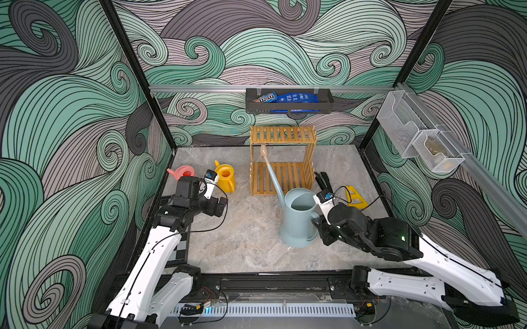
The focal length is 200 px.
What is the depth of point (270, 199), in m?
1.001
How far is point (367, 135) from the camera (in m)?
1.202
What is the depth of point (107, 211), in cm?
73.9
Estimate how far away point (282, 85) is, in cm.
97.3
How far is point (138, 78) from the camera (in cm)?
91.3
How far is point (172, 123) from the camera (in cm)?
115.6
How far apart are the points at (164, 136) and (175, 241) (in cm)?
84.8
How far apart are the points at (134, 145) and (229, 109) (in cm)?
49.0
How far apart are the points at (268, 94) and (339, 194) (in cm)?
61.2
